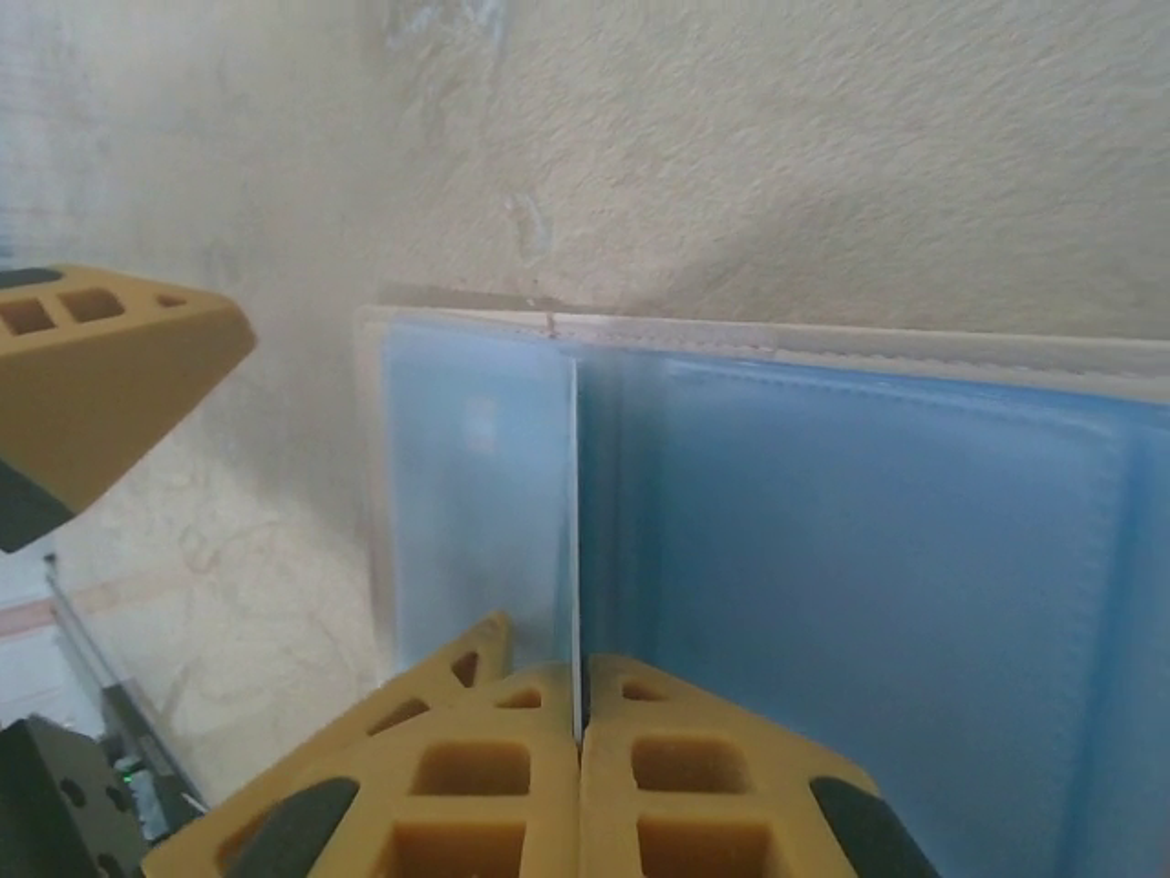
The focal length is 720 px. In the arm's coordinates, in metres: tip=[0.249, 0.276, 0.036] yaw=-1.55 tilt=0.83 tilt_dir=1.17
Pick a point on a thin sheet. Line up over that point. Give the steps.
Thin sheet: at (578, 549)
Going straight down, the gripper lands at: (688, 642)
Gap right in the picture: about -0.017 m
Gap up in the picture: about 0.011 m
Picture right, in the arm's axes = (cos(yaw), sin(yaw)) = (cos(-1.55), sin(-1.55)) = (0.021, -1.000)
Picture up, in the arm's axes = (-sin(yaw), cos(yaw)) = (1.000, 0.021)
Move = gap right * picture right + gap up * picture up = -0.017 * (0.021, -1.000) + 0.011 * (1.000, 0.021) = (0.011, 0.017) m
Goal = tip + move = (0.249, 0.276) + (0.011, 0.017) = (0.260, 0.293) m
Distance to move = sqrt(0.011^2 + 0.017^2) = 0.02025 m
Already lined up (within 0.02 m)? 0.02025 >= 0.02, so no
